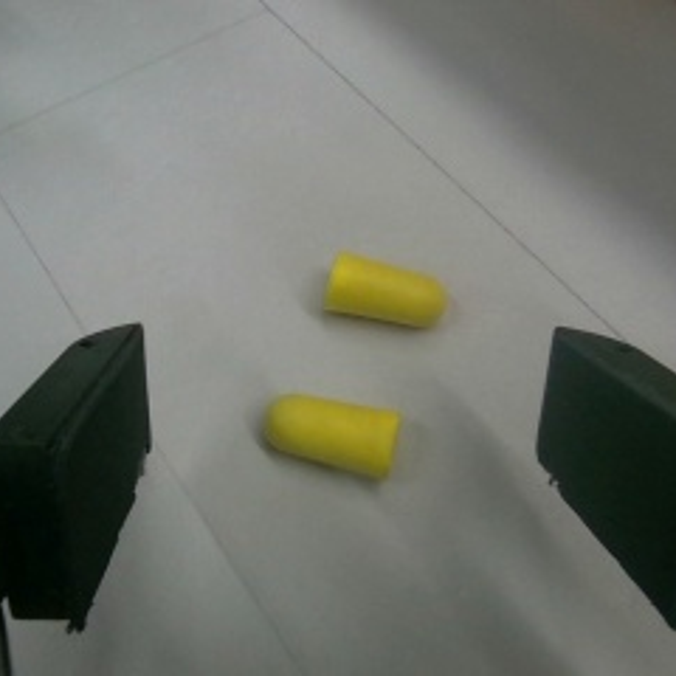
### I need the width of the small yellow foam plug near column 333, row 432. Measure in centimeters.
1.2 centimeters

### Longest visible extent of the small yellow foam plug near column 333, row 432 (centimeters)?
2.4 centimeters

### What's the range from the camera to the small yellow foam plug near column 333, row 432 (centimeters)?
11.1 centimeters

